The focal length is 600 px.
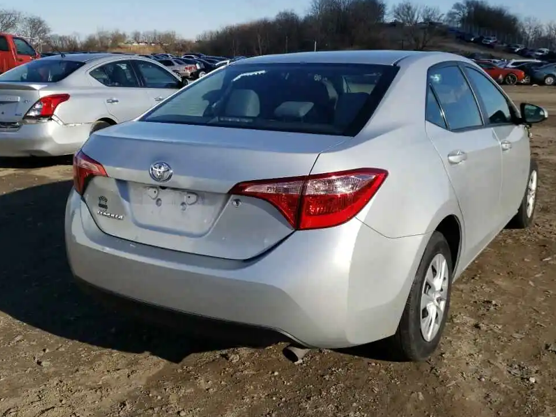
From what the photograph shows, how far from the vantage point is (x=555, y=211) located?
6.15m

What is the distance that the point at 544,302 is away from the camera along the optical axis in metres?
3.87

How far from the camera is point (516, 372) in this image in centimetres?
301

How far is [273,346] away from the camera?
3.29 meters

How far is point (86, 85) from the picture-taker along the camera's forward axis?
26.1ft

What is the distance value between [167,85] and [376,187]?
23.3 ft

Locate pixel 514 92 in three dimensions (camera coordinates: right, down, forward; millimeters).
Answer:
(11402, -5576, 28719)

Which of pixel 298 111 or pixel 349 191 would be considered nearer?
pixel 349 191

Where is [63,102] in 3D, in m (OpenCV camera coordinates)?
(-2.63, -1.30, 7.57)

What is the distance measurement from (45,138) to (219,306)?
5.71 meters

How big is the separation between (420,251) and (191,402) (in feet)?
4.18

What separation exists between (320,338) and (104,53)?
7.39 metres

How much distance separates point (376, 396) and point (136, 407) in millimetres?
1115

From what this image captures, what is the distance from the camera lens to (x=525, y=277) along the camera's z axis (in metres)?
4.31

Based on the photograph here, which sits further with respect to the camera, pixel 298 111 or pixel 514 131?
pixel 514 131

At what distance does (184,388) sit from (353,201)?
128 centimetres

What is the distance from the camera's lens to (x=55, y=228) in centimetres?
531

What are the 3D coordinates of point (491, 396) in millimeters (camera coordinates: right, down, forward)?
(1019, 893, 2794)

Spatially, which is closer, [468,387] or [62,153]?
[468,387]

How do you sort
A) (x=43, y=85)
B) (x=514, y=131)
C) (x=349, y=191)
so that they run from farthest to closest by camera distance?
(x=43, y=85)
(x=514, y=131)
(x=349, y=191)

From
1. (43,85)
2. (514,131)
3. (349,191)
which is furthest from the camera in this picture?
(43,85)

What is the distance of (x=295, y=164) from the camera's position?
2.39m

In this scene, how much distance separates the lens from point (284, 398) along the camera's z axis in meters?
2.82
